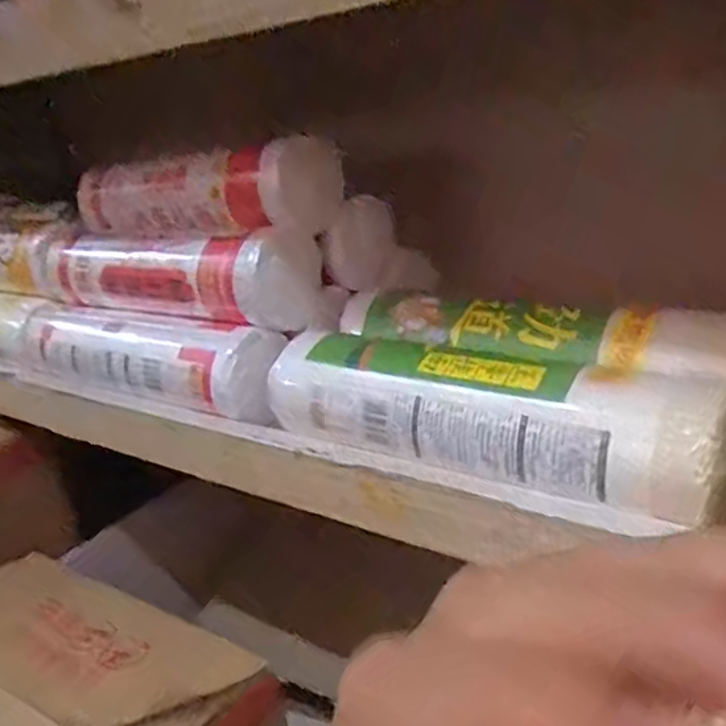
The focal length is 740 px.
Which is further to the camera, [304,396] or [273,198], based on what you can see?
[273,198]

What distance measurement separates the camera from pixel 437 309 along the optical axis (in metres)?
0.45

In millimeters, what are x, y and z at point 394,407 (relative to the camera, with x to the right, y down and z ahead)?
(16, 23, 385)

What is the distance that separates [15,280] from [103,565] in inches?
12.30

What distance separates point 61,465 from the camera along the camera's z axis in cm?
68.5

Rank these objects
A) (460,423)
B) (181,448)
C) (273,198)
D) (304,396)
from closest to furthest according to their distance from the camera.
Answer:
(460,423) < (304,396) < (273,198) < (181,448)

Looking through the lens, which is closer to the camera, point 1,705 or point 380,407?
point 380,407

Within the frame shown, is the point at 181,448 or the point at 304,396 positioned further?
the point at 181,448

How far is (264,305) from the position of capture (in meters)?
0.48

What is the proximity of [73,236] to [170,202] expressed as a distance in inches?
4.00

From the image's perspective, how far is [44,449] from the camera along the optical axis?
66.7 centimetres

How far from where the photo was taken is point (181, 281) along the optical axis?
48.3 centimetres

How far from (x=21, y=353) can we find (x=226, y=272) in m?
0.25

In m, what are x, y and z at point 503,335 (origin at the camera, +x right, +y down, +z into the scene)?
(0.080, -0.015, 0.420)

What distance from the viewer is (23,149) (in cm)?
96.6

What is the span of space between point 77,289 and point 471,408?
1.217 feet

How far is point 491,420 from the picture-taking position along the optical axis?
354 millimetres

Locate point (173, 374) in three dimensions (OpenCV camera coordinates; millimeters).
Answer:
(-126, 7, 491)

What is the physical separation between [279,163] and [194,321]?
0.13m

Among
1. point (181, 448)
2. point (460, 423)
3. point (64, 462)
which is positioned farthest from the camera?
point (64, 462)

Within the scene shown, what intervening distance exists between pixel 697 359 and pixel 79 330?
43.1cm

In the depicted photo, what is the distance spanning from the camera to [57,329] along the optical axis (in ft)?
1.88

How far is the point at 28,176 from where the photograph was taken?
1.05m
